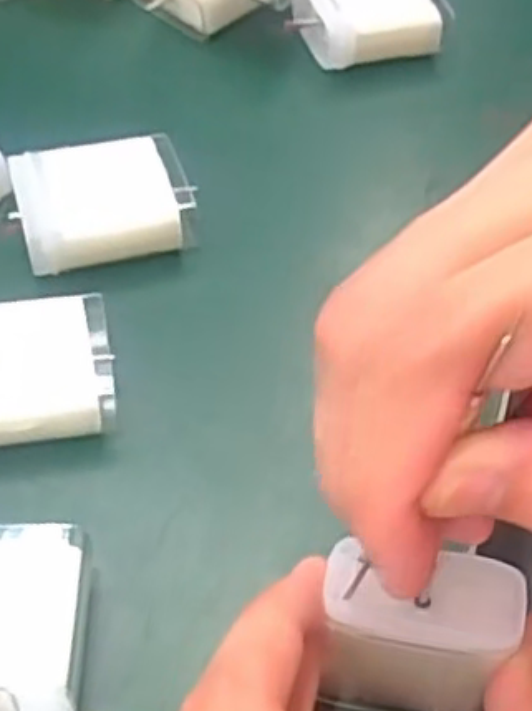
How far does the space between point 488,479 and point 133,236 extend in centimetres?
18.2

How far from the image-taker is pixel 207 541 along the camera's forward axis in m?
0.257

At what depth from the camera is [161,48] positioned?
15.41 inches

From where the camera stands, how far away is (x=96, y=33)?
40.2cm

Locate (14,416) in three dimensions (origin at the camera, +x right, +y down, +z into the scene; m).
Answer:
(-0.065, 0.017, 0.263)

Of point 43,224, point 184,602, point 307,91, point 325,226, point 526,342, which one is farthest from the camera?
point 307,91

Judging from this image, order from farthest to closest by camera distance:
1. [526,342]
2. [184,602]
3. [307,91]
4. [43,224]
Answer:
[307,91]
[43,224]
[184,602]
[526,342]

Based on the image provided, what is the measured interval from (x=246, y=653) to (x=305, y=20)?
0.283 meters

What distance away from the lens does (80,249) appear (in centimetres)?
30.7

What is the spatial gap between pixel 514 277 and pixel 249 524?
135 millimetres

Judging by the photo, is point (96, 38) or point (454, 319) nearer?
point (454, 319)

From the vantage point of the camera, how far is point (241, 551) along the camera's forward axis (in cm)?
25.4

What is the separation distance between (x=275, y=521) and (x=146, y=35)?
0.220 m

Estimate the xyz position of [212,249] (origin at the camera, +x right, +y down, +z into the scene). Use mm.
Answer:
(-16, -33, 324)

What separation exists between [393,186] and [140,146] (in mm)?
87

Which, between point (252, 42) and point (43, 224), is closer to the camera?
point (43, 224)

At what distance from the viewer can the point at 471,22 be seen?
15.96 inches

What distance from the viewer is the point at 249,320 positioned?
1.018ft

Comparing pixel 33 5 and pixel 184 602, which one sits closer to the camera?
pixel 184 602

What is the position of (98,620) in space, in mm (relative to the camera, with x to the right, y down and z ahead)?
(-41, 66, 242)

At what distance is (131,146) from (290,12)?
0.104 metres

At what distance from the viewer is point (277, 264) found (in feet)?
1.069

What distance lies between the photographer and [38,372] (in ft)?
0.895
